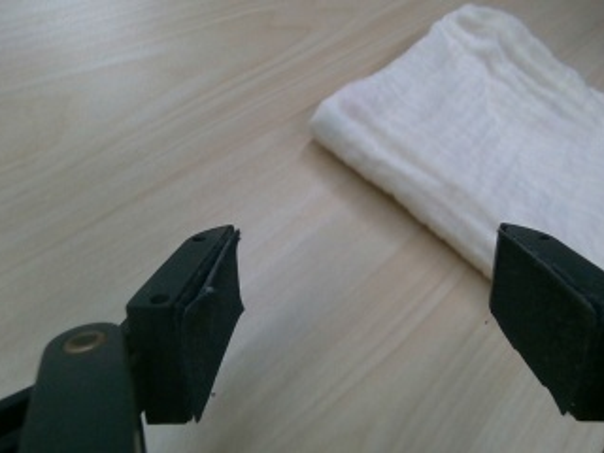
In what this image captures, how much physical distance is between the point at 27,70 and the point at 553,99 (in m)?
0.286

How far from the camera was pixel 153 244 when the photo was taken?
162 millimetres

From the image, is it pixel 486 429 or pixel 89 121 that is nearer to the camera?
pixel 486 429

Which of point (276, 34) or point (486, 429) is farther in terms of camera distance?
point (276, 34)

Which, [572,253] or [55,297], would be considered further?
[55,297]

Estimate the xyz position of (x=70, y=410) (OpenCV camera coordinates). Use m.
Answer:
(-0.029, 0.023, 0.053)

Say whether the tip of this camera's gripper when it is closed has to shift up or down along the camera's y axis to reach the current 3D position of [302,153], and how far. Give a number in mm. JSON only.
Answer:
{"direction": "up", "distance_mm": 42}

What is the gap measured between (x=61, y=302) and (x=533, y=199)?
0.695 feet

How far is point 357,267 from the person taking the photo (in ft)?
0.566

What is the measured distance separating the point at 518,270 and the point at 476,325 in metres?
0.091

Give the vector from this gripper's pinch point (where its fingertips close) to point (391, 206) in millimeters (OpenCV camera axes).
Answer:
(26, -17, 77)

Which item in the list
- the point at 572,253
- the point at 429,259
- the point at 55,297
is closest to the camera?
the point at 572,253

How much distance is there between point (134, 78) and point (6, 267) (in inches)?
4.01

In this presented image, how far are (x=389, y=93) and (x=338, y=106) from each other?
0.101ft

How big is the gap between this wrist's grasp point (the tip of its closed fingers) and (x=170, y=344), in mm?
60

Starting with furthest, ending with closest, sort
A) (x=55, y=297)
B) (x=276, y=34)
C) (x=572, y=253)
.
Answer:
(x=276, y=34) → (x=55, y=297) → (x=572, y=253)

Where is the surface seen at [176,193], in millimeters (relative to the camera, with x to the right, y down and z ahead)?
(-52, -14, 175)

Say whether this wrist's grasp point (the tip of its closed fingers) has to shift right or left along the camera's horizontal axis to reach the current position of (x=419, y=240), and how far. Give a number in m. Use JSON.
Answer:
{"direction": "right", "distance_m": 0.037}

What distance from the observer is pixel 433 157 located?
0.192 m

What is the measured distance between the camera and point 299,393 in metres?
0.145

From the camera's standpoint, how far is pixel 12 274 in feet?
0.488

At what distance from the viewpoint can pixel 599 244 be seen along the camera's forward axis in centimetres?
19.7

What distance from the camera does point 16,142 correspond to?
17.3 cm

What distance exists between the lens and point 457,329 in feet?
0.547

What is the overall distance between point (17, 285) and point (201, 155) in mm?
84

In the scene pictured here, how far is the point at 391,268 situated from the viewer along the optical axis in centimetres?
17.4

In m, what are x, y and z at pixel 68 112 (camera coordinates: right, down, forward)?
(-0.101, -0.050, 0.184)
